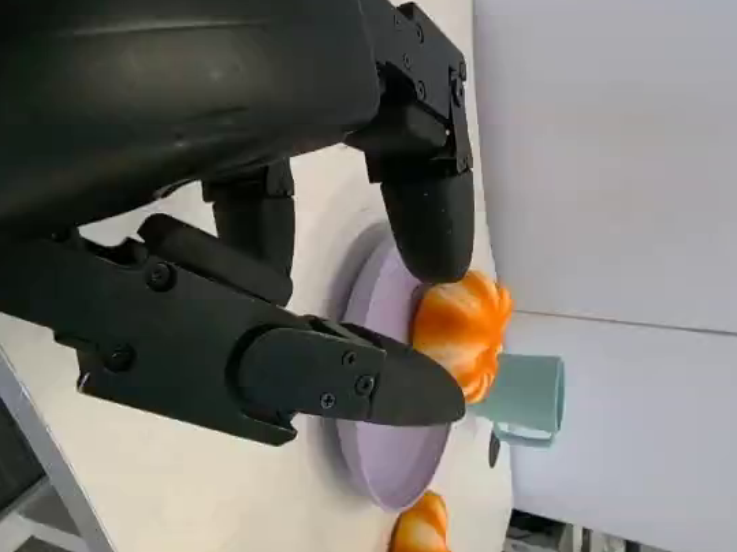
The plate near 378,452 has a depth from the camera of 39 centimetres.
As the crow flies, the spot at pixel 603,335 to the plate near 378,452 is 41 centimetres.
The estimated depth of the spot at pixel 657,503 from the camera is 75 centimetres.
